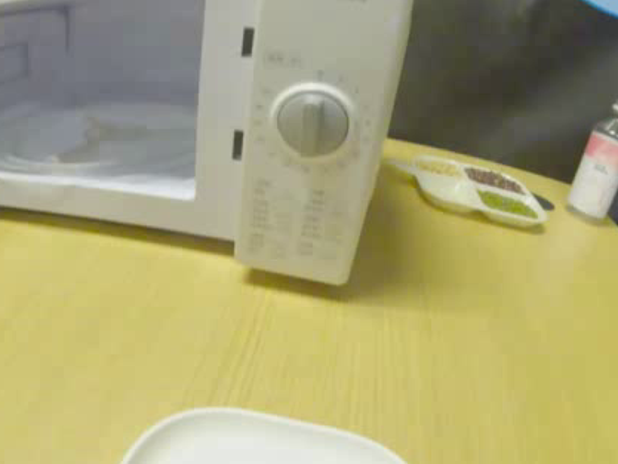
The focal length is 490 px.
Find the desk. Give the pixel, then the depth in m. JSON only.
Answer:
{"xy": [531, 380], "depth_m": 0.269}

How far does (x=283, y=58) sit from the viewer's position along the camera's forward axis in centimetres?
24.1

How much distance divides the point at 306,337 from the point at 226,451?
102 mm

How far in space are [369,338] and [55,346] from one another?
18.9cm

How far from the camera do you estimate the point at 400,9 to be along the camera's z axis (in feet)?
0.718

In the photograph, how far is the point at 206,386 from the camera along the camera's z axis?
230mm

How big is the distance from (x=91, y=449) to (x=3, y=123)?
1.221ft

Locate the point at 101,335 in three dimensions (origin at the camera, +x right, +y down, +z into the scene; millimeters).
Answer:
(-121, 65, 251)

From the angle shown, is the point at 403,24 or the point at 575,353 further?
the point at 575,353

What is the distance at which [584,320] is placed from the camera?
13.58 inches

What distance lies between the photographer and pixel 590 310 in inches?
14.24

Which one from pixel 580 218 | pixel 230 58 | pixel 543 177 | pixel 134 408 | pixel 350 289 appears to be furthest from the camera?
pixel 543 177

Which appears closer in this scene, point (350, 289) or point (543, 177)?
point (350, 289)

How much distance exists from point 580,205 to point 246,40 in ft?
1.627

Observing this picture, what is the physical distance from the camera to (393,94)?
24.9 centimetres

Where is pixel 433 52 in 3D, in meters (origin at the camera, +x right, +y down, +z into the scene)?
(0.177, -0.296, 0.623)

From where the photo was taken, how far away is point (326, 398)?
234mm

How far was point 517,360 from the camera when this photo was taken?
0.286 meters
